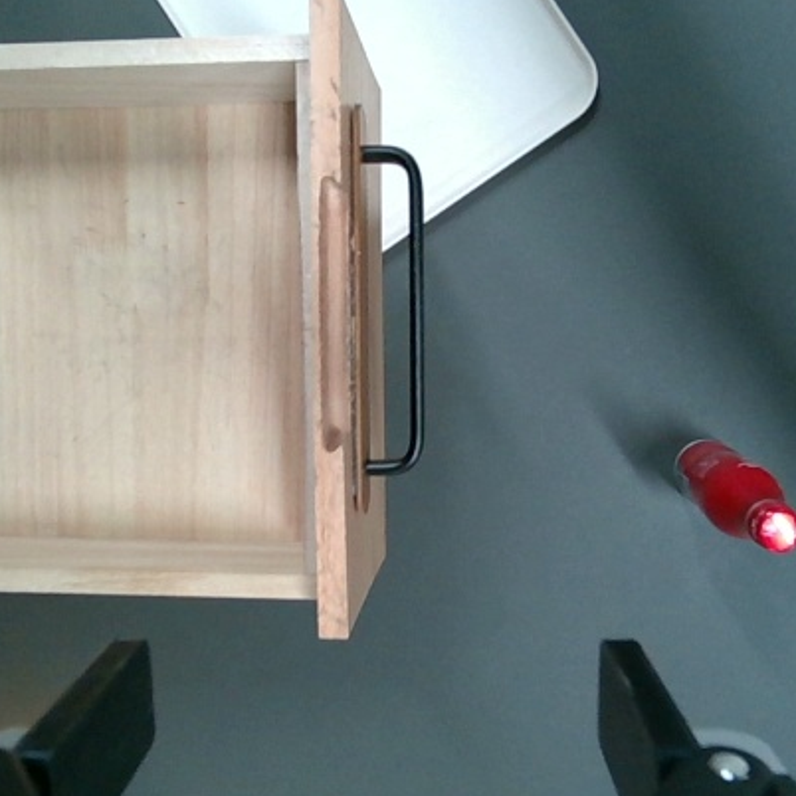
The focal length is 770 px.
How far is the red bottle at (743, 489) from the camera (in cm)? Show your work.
Real span ~ 4.8 cm
Endpoints: (721, 527), (758, 466)
Span in the image = sqrt((758 - 721)**2 + (527 - 466)**2) = 71 px
Depth = focal length * real span / span in the image = 770 * 4.8 / 71 = 52.1 cm
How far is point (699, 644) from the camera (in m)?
0.645
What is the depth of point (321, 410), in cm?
36.2
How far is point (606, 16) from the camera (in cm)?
61.6
